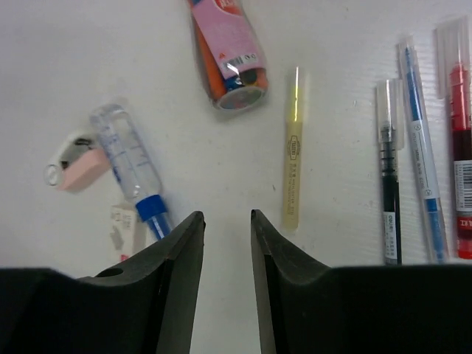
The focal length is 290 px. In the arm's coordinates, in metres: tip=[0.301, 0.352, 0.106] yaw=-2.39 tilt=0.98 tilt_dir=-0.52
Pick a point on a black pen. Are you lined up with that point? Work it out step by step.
Black pen: at (391, 113)
Going straight down, the gripper lands at: (272, 207)
Error right in the image ~ 0.081 m
Error up in the image ~ 0.061 m
Image right, in the arm's axes = (cos(yaw), sin(yaw)) = (cos(-2.39), sin(-2.39)) = (-0.731, -0.683)
Image up, in the arm's axes = (-sin(yaw), cos(yaw)) = (0.683, -0.731)
Move = error right * image right + error up * image up = 0.081 * (-0.731, -0.683) + 0.061 * (0.683, -0.731) = (-0.018, -0.100) m
Target = tip + move = (0.301, 0.352) + (-0.018, -0.100) = (0.283, 0.252) m
Distance to move = sqrt((-0.018)**2 + (-0.100)**2) = 0.102 m
Lined up (within 0.02 m)? 0.102 >= 0.02, so no
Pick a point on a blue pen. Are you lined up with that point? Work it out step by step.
Blue pen: at (415, 110)
Going straight down, the gripper lands at: (272, 207)
Error right in the image ~ 0.096 m
Error up in the image ~ 0.061 m
Image right, in the arm's axes = (cos(yaw), sin(yaw)) = (cos(-2.39), sin(-2.39)) = (-0.731, -0.683)
Image up, in the arm's axes = (-sin(yaw), cos(yaw)) = (0.683, -0.731)
Move = error right * image right + error up * image up = 0.096 * (-0.731, -0.683) + 0.061 * (0.683, -0.731) = (-0.029, -0.110) m
Target = tip + move = (0.301, 0.352) + (-0.029, -0.110) = (0.272, 0.242) m
Distance to move = sqrt((-0.029)**2 + (-0.110)**2) = 0.114 m
Lined up (within 0.02 m)? 0.114 >= 0.02, so no
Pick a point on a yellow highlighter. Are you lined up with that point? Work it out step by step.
Yellow highlighter: at (297, 106)
Going straight down, the gripper lands at: (272, 207)
Error right in the image ~ 0.022 m
Error up in the image ~ 0.073 m
Image right, in the arm's axes = (cos(yaw), sin(yaw)) = (cos(-2.39), sin(-2.39)) = (-0.731, -0.683)
Image up, in the arm's axes = (-sin(yaw), cos(yaw)) = (0.683, -0.731)
Move = error right * image right + error up * image up = 0.022 * (-0.731, -0.683) + 0.073 * (0.683, -0.731) = (0.034, -0.068) m
Target = tip + move = (0.301, 0.352) + (0.034, -0.068) = (0.335, 0.284) m
Distance to move = sqrt(0.034**2 + (-0.068)**2) = 0.076 m
Lined up (within 0.02 m)? 0.076 >= 0.02, so no
